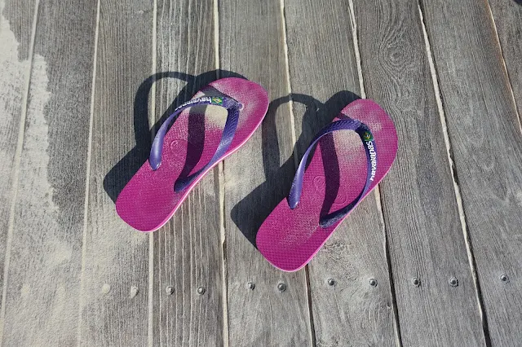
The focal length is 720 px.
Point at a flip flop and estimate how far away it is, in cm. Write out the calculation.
Position in the image: (329, 184)
Endpoints: (272, 264), (383, 111)
Size in the image = sqrt((383 - 272)**2 + (264 - 111)**2) = 189 px
Real size ~ 24.4 cm
Depth = focal length * real size / size in the image = 720 * 24.4 / 189 = 93.0 cm
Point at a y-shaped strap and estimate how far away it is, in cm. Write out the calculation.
Position in the image: (369, 173)
Endpoints: (319, 224), (364, 124)
Size in the image = sqrt((364 - 319)**2 + (224 - 124)**2) = 110 px
Real size ~ 13.9 cm
Depth = focal length * real size / size in the image = 720 * 13.9 / 110 = 91.0 cm
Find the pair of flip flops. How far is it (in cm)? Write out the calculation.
Position in the image: (309, 186)
Endpoints: (143, 166), (387, 169)
Size in the image = sqrt((387 - 143)**2 + (169 - 166)**2) = 244 px
Real size ~ 31.9 cm
Depth = focal length * real size / size in the image = 720 * 31.9 / 244 = 94.1 cm
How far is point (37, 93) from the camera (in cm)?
100.4
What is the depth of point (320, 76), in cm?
100.8
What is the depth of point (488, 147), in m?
0.956
